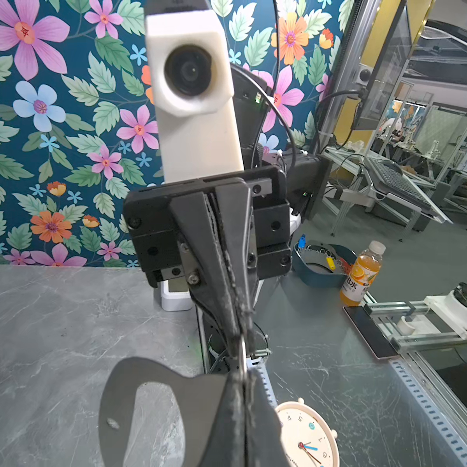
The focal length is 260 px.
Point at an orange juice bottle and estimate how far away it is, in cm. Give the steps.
Position in the image: (368, 263)
Edge pixels: (345, 303), (381, 243)
Apparent size = √((381 - 345)² + (303 - 243)²) = 70 px
True size ≈ 20.3 cm
Distance from the camera = focal length · true size / apparent size = 260 · 20.3 / 70 = 75.4 cm
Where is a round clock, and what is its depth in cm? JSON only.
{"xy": [309, 438], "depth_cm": 44.0}
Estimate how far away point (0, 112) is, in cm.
52.2
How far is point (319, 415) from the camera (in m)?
0.466
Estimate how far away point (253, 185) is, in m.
0.174
